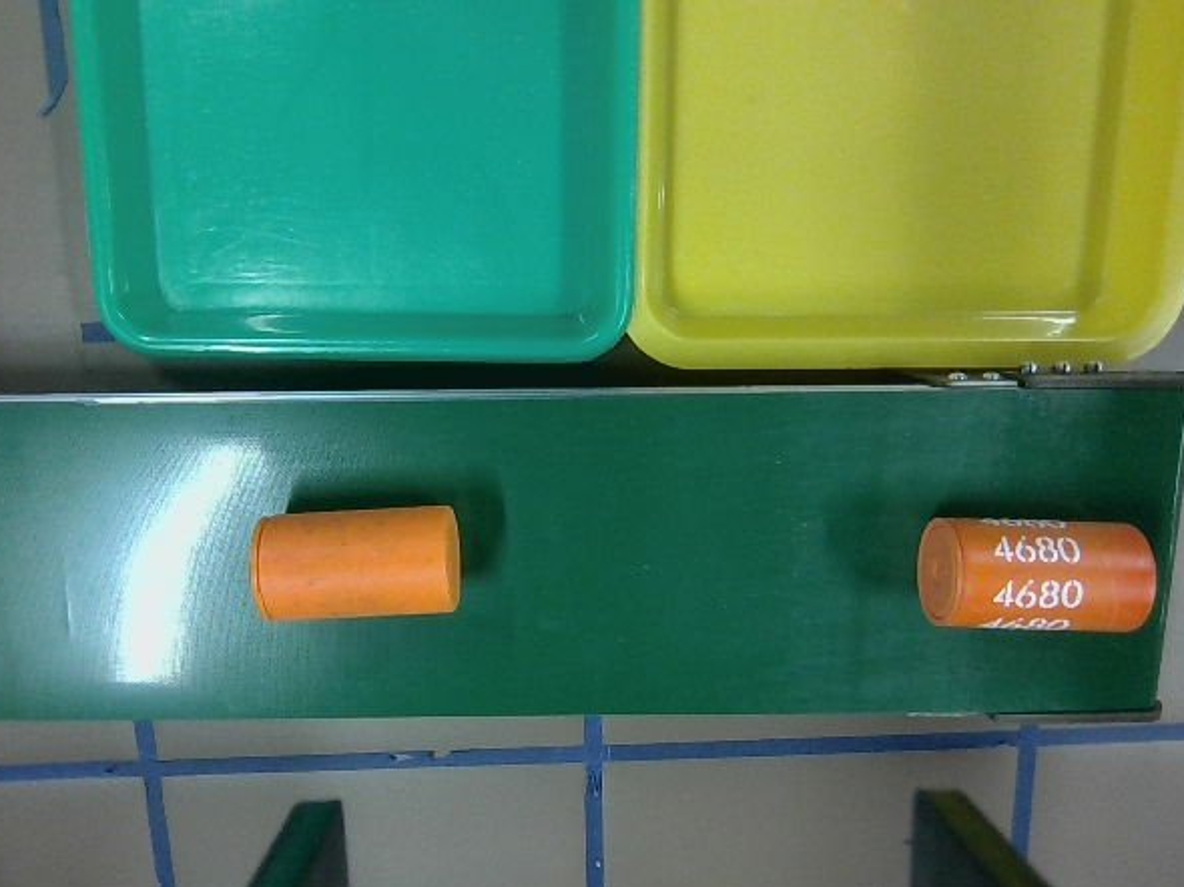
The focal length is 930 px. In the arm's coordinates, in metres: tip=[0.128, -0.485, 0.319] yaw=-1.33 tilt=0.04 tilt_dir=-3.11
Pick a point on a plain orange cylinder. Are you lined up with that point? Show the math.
Plain orange cylinder: at (378, 560)
Where the gripper would land: (586, 525)
Offset right in the image ≈ -0.087 m
Offset up in the image ≈ -0.006 m
Image right, in the arm's axes = (cos(yaw), sin(yaw)) = (cos(-1.33), sin(-1.33)) = (0.238, -0.971)
Image up, in the arm's axes = (-sin(yaw), cos(yaw)) = (0.971, 0.238)
Move = offset right × image right + offset up × image up = -0.087 × (0.238, -0.971) + (-0.006) × (0.971, 0.238) = (-0.027, 0.083) m
Target = tip + move = (0.128, -0.485) + (-0.027, 0.083) = (0.101, -0.402) m
Distance to move = √((-0.027)² + 0.083²) = 0.087 m
Lined up (within 0.02 m)? 0.087 ≥ 0.02, so no
